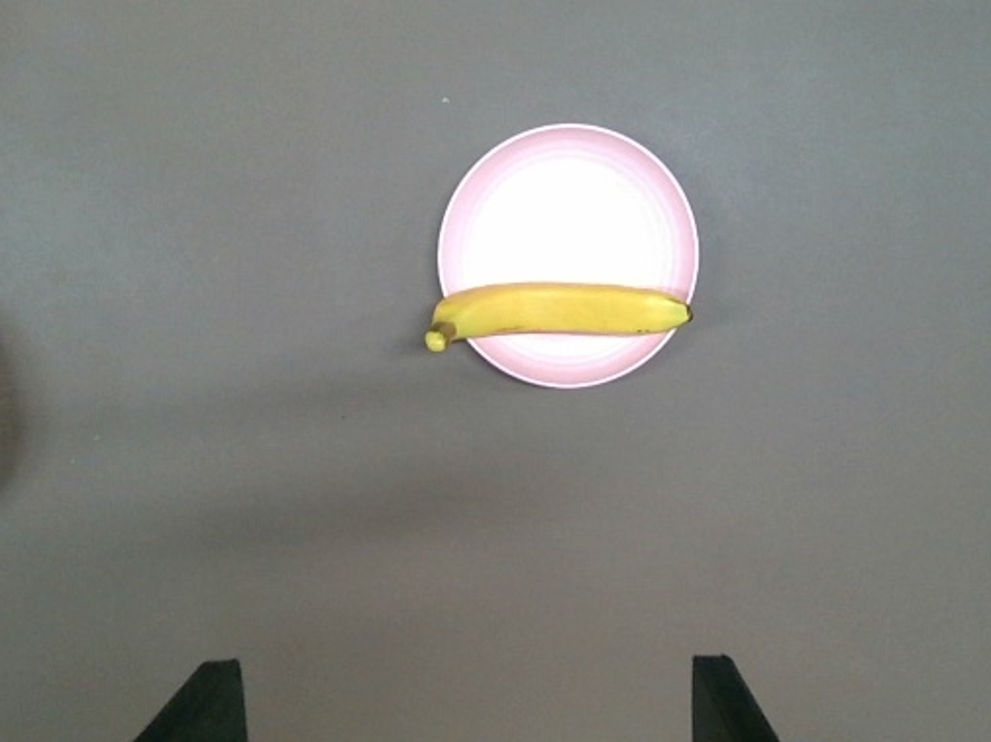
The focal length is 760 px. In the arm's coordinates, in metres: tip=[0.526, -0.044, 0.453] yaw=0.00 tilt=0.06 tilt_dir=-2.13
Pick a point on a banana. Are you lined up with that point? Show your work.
Banana: at (507, 307)
Going straight down, the gripper lands at: (517, 377)
Gap right in the picture ≈ -0.006 m
Gap up in the picture ≈ 0.055 m
Picture right, in the arm's axes = (cos(yaw), sin(yaw)) = (cos(0.00), sin(0.00)) = (1.000, 0.000)
Picture up, in the arm's axes = (-sin(yaw), cos(yaw)) = (0.000, 1.000)
Move = gap right × picture right + gap up × picture up = -0.006 × (1.000, 0.000) + 0.055 × (0.000, 1.000) = (-0.006, 0.055) m
Goal = tip + move = (0.526, -0.044) + (-0.006, 0.055) = (0.520, 0.011) m
Length of the move = √((-0.006)² + 0.055²) = 0.055 m
Lined up (within 0.02 m)? 0.055 ≥ 0.02, so no
